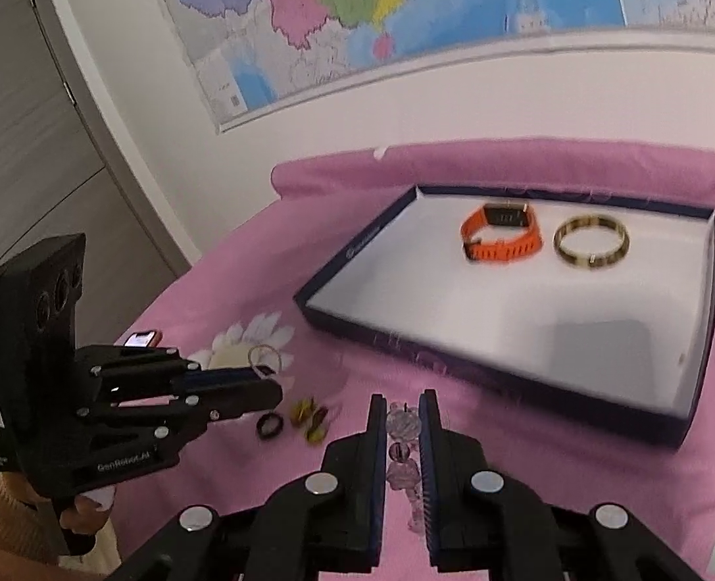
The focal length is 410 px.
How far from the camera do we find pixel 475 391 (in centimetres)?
22.8

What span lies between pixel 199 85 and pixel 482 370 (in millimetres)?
825

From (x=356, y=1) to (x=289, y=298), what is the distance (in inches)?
14.09

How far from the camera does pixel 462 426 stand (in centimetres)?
21.4

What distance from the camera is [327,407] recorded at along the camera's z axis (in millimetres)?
269

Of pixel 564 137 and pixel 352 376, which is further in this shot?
pixel 564 137

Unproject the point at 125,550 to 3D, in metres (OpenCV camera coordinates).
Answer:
(-0.186, 0.194, 0.224)

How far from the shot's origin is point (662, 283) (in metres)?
0.217

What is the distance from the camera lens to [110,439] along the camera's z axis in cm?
15.4

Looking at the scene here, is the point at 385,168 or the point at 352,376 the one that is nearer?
the point at 352,376

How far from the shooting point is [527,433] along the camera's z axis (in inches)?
7.56

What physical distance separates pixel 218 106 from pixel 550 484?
0.848m

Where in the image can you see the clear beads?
[402, 428]

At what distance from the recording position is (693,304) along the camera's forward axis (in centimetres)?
19.3

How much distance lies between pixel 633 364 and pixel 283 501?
8.27 inches

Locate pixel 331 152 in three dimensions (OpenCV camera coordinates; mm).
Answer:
(-45, -219, 619)

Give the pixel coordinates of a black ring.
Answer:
(270, 426)

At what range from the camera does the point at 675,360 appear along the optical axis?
0.573 ft

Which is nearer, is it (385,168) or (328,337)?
(328,337)
